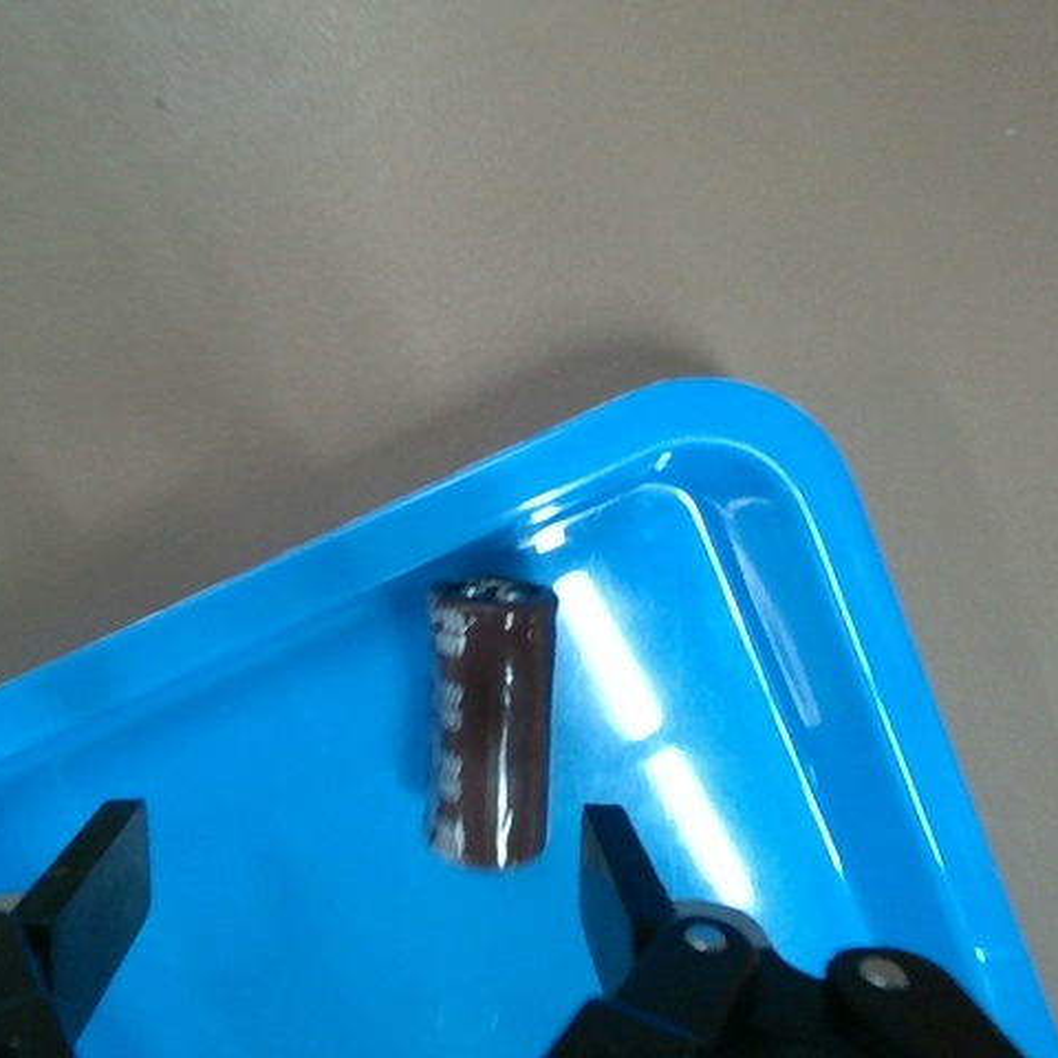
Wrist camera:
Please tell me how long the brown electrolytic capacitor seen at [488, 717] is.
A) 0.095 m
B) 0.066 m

B

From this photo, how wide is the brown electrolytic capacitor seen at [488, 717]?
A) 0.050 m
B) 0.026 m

B

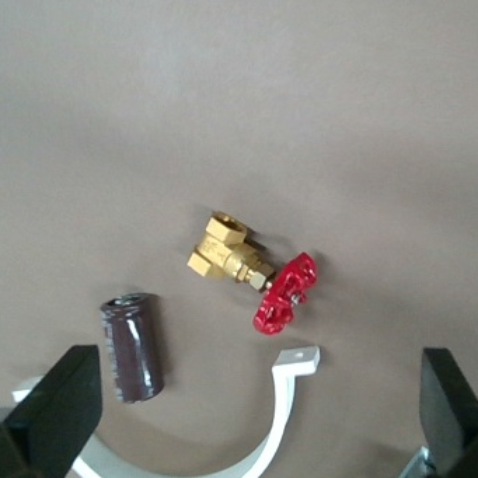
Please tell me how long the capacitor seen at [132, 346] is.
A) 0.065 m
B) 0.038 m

A

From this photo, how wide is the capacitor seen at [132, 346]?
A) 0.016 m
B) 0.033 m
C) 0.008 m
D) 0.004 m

B

